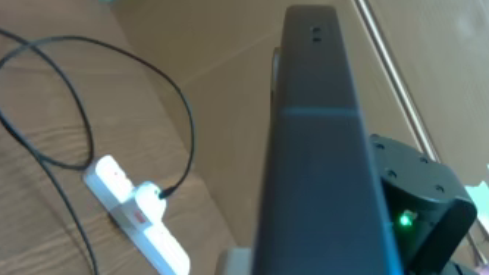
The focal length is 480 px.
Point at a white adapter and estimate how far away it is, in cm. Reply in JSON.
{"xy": [135, 205], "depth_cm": 62.0}
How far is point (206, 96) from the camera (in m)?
0.98
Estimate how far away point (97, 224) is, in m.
0.60
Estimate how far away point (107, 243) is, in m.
0.60
